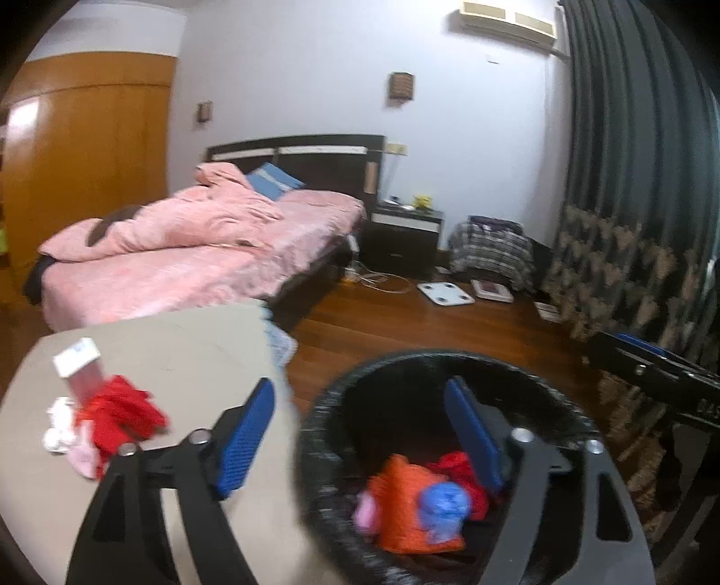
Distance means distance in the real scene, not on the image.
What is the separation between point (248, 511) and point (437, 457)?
0.285 meters

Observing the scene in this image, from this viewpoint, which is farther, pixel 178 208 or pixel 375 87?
pixel 375 87

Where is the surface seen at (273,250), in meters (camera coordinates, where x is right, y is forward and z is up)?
(-0.345, 1.052, 0.224)

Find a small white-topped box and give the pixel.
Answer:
(77, 360)

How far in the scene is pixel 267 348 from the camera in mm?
399

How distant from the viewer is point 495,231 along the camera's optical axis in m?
1.735

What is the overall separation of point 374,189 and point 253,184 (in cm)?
96.7

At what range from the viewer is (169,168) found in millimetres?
2570

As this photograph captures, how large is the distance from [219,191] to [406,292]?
1.295 m

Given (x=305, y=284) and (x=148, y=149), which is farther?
(x=148, y=149)

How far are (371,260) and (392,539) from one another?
6.107 feet

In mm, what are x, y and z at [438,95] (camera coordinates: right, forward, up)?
(611, 1622, 1648)

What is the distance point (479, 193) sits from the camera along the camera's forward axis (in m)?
1.874

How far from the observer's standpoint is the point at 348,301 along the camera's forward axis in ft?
5.238

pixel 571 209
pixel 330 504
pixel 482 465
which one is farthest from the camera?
pixel 571 209

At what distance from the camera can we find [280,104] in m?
1.956

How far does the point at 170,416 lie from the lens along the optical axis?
0.252m

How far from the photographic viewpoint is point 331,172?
2071 millimetres

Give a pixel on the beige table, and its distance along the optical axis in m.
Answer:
[180,351], 0.354 m
